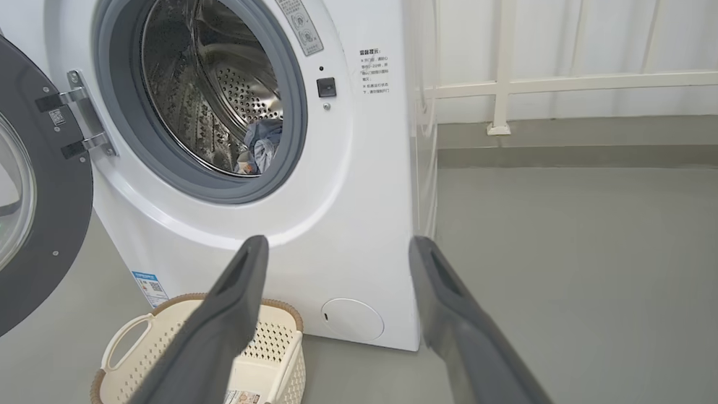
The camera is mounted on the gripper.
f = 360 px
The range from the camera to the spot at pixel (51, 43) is 43.9 centimeters.
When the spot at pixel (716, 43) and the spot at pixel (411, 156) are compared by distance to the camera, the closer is the spot at pixel (411, 156).
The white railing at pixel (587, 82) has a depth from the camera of 109.5 centimeters.
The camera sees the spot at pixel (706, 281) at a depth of 68.8 centimeters.
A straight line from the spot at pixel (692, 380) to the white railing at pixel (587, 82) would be 85.4 centimeters long.
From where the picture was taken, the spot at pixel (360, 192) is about 45.2 centimeters away.
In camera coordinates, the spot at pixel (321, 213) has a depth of 48.8 centimeters.
